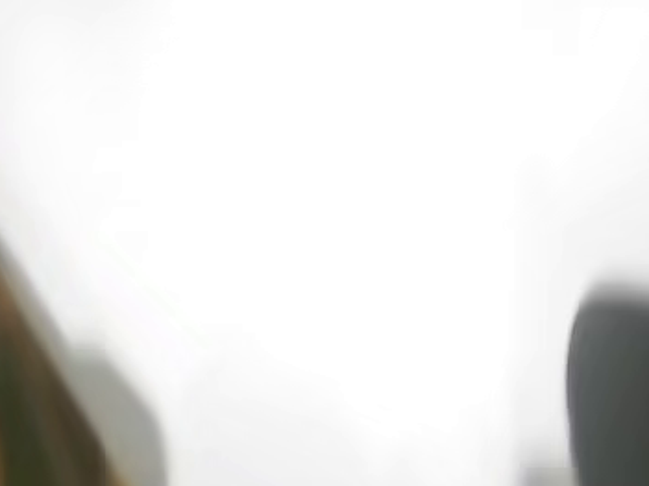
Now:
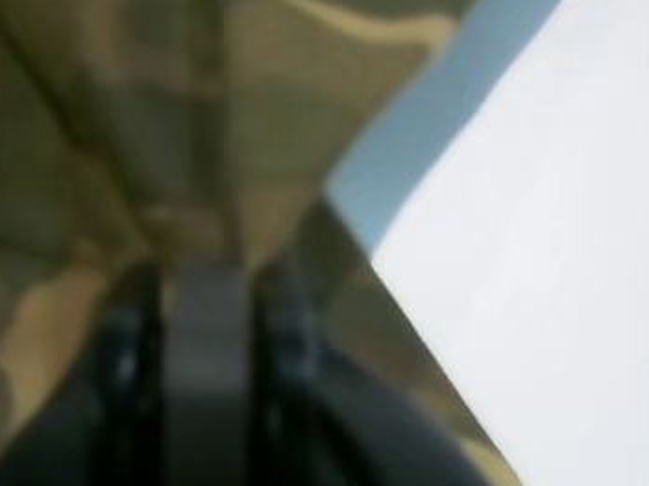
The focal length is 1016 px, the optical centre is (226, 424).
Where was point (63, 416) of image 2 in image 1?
on the gripper
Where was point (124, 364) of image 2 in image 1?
on the gripper
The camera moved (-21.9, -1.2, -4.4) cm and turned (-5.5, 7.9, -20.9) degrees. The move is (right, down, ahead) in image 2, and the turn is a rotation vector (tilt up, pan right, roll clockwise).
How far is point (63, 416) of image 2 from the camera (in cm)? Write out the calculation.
Match in image 1: it moves with the camera, so can't triangulate
Estimated depth ≈ 9.4 cm
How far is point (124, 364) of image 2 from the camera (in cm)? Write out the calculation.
Match in image 1: it moves with the camera, so can't triangulate
Estimated depth ≈ 10.0 cm
